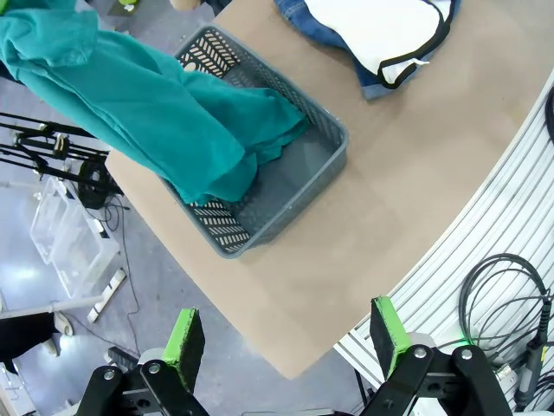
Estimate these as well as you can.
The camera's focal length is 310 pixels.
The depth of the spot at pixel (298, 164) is 49.3 cm.
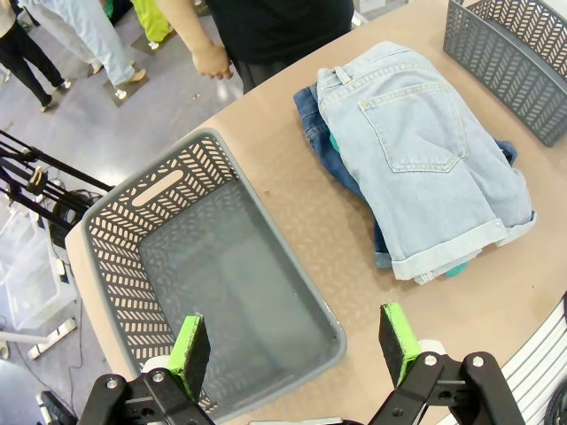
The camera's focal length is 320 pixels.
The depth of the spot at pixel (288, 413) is 36.5 cm.
